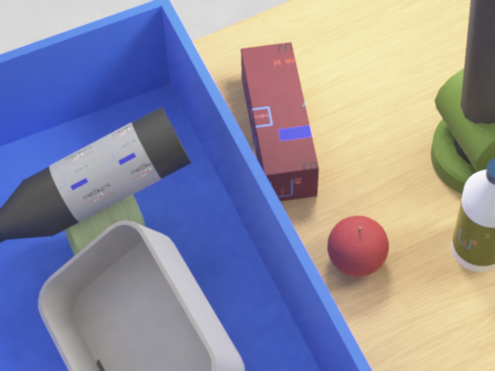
The real-world distance between pixel 459,37 and the box at 279,120 is approximately 0.3 meters.
The real-world distance between pixel 243,195 and pixel 363,195 is approximately 0.2 meters.
The real-world distance between pixel 383,85 and pixel 34,308 is approximately 0.6 meters.
The real-world distance between pixel 286,364 and pixel 329,67 is approximately 0.5 meters.
